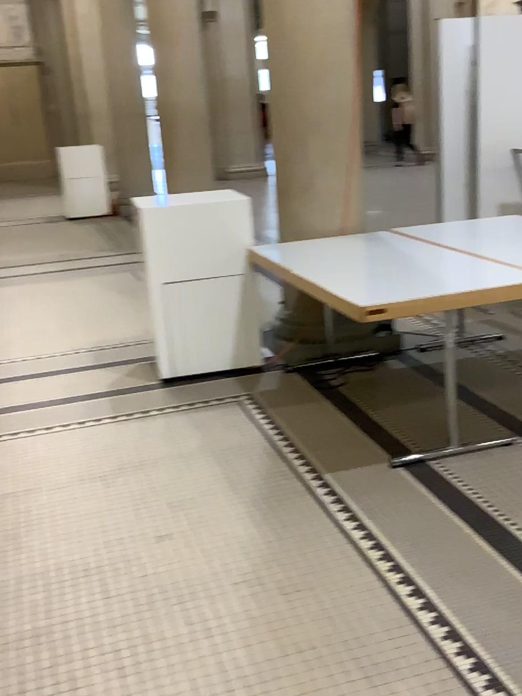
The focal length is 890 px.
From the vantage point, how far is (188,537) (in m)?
3.26

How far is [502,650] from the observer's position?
7.99 ft

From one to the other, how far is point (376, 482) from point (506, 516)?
57 centimetres

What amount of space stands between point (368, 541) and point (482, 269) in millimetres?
1394

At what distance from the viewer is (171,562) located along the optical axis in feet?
10.1

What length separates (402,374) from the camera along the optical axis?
4.78 m

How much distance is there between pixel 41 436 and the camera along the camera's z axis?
4.35 meters

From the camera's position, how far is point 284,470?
3.76 m

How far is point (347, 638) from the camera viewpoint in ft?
8.45

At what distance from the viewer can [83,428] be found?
14.5 feet

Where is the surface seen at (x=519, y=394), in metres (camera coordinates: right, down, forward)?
(1.27, 0.23, 4.34)

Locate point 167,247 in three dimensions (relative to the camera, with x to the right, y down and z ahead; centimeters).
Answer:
(-51, -55, 490)

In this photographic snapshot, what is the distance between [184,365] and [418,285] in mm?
1732

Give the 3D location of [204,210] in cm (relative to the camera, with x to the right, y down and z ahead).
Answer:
(-31, -76, 493)

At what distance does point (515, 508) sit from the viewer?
323 centimetres
